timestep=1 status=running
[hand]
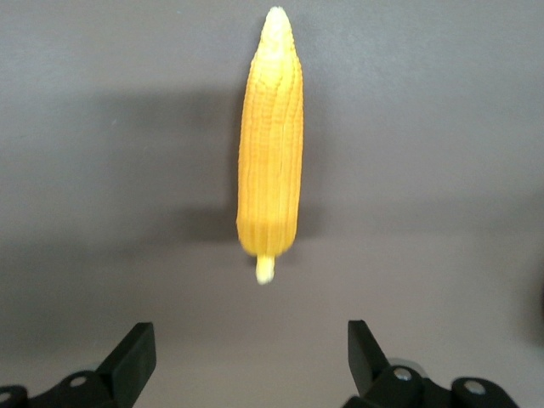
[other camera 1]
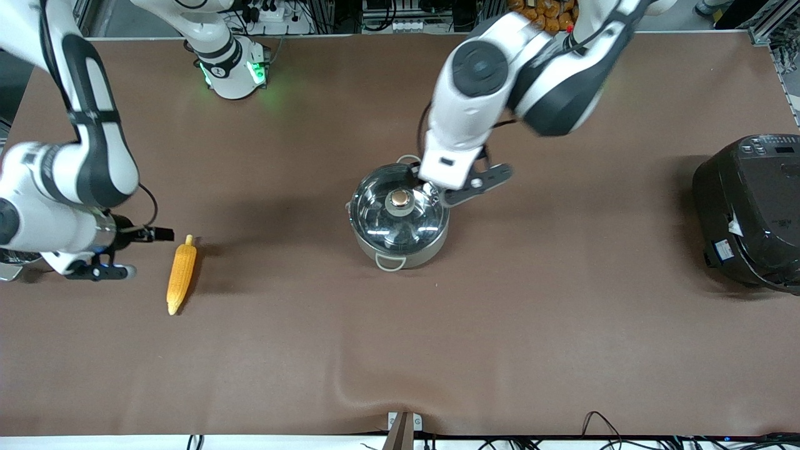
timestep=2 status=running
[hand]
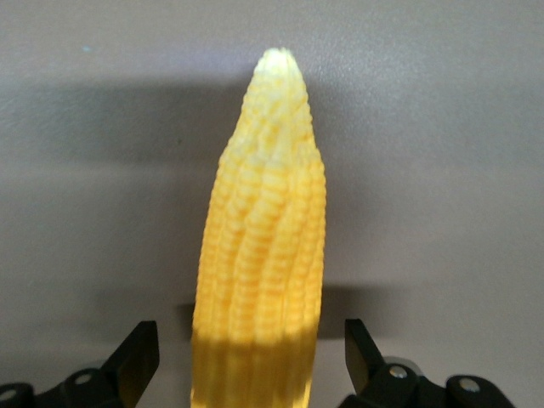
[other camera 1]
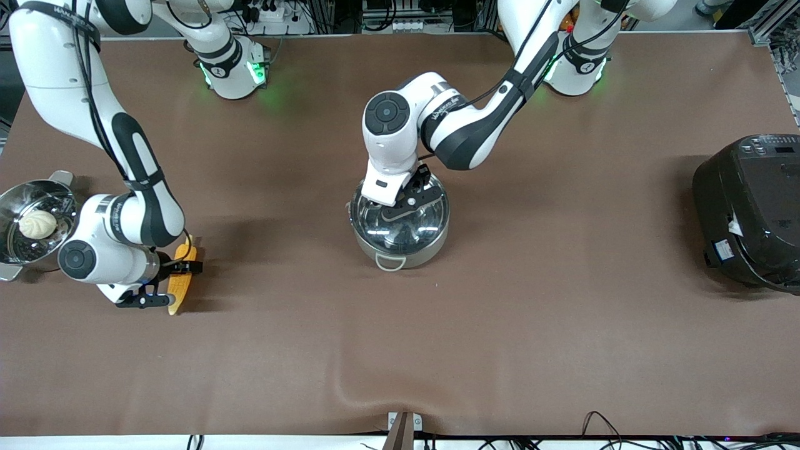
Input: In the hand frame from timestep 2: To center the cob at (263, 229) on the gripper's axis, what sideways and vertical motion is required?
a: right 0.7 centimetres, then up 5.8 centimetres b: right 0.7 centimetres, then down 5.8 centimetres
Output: a
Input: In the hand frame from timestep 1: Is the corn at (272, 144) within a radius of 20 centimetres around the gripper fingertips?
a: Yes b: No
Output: a
